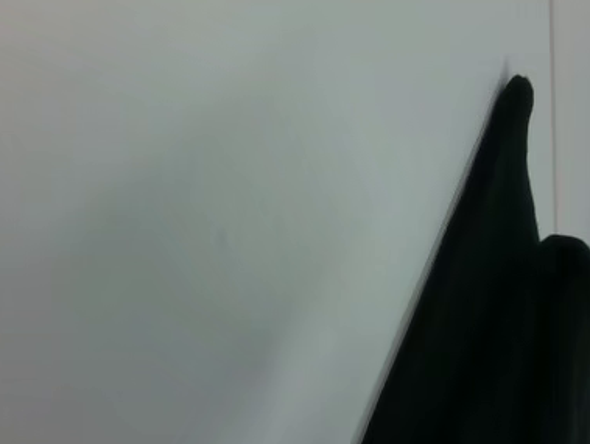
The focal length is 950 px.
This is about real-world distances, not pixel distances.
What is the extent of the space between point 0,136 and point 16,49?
0.01 meters

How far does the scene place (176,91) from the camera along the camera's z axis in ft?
0.46

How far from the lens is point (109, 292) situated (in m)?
0.13

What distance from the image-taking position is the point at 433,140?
25.4 centimetres

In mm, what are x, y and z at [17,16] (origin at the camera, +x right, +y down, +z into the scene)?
(-33, -24, 112)

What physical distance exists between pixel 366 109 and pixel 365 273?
37mm

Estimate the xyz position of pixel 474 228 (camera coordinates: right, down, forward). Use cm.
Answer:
(5.3, 0.2, 28.6)

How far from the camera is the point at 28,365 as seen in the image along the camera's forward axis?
0.382 ft

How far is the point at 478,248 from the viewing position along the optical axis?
0.29m

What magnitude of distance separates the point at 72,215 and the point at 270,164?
0.05 m

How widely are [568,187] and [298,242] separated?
0.913 ft

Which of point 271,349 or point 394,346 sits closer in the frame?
point 271,349

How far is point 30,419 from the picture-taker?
11.8 cm

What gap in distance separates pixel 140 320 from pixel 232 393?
35 millimetres

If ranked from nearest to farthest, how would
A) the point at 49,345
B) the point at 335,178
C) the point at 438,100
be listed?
the point at 49,345 < the point at 335,178 < the point at 438,100

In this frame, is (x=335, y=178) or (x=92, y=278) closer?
(x=92, y=278)

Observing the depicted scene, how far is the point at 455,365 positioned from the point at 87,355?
16.8 cm

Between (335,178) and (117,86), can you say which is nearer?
(117,86)

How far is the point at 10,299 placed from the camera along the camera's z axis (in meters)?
0.11

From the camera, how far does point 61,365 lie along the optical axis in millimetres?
122

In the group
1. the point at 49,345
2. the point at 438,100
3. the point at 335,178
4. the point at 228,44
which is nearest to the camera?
the point at 49,345

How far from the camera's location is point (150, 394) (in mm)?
141

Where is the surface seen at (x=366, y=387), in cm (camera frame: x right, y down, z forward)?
(1.7, 4.0, 22.7)
